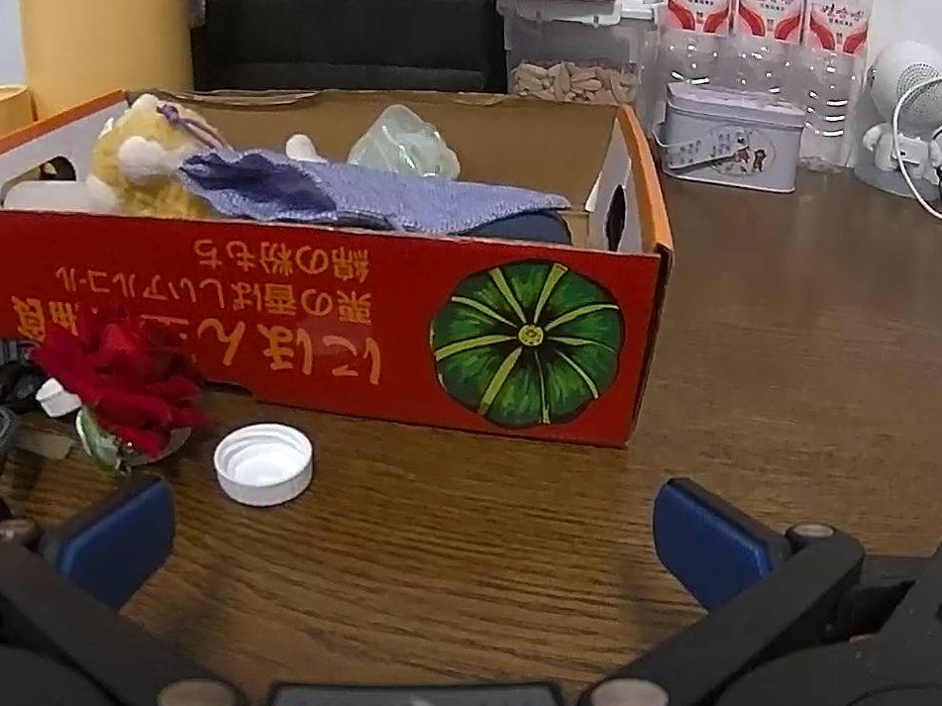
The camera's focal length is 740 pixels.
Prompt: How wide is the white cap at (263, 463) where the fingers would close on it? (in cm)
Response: roughly 3 cm

